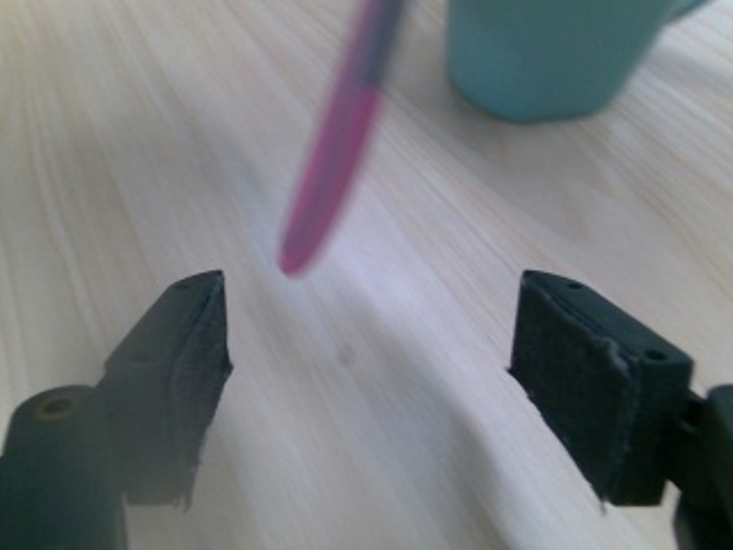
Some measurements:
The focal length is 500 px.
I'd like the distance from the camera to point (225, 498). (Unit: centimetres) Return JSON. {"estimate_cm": 12.9}
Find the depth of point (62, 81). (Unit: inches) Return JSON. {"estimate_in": 8.6}
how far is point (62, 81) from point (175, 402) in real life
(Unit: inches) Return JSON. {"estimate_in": 8.5}
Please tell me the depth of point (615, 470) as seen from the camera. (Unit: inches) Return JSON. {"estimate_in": 3.0}
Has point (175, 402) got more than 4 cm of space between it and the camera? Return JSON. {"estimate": true}
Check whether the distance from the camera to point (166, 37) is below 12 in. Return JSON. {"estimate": true}
